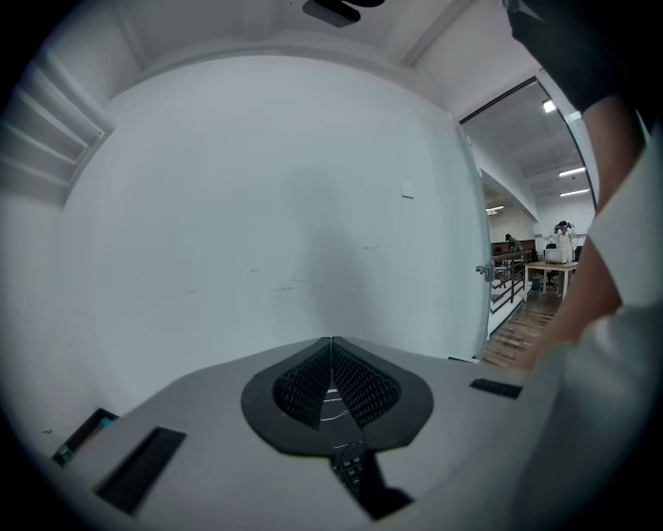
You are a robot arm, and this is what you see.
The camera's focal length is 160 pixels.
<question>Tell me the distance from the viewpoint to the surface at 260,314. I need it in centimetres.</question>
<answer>About 56.4 cm</answer>
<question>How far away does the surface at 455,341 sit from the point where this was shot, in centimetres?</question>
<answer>About 92.5 cm</answer>
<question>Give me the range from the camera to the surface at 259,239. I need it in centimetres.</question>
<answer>About 56.2 cm</answer>
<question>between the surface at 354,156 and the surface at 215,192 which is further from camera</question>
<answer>The surface at 354,156</answer>
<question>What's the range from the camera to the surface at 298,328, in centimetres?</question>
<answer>About 60.6 cm</answer>
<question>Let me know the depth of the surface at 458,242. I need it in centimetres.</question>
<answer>About 90.3 cm</answer>
